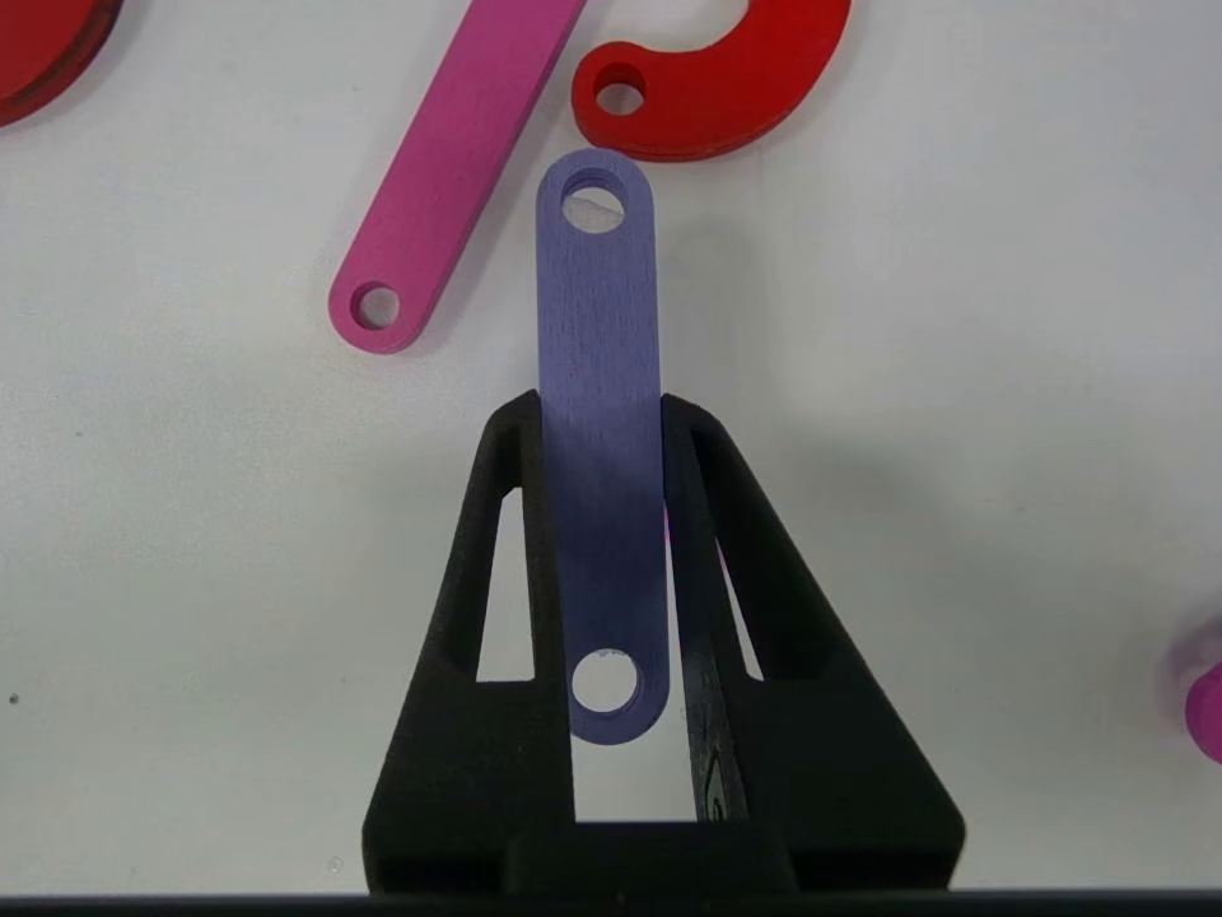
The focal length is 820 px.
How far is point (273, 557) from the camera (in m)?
0.159
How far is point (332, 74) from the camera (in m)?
0.160
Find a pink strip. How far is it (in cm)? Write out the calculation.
Location: (458, 166)
Edge pixels: (403, 140), (494, 185)
Span in pixels = sqrt((494 - 403)**2 + (185 - 140)**2) = 102 px
Actual span ~ 1.9 cm
Distance from the camera = focal length * actual span / span in pixels = 820 * 1.9 / 102 = 15.3 cm
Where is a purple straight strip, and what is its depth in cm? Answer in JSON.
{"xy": [597, 319], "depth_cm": 12.0}
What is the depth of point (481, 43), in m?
0.155
